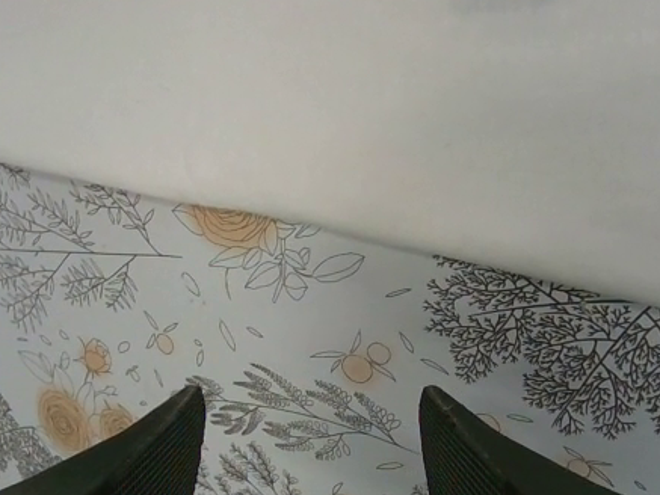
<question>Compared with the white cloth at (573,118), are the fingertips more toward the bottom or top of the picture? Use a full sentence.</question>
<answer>The fingertips are closer to the bottom edge than the white cloth at (573,118).</answer>
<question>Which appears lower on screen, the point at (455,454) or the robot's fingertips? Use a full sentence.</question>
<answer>The point at (455,454) is lower in the image.</answer>
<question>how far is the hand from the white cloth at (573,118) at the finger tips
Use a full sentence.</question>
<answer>The white cloth at (573,118) lies roughly 0.098 m from the fingertips.</answer>
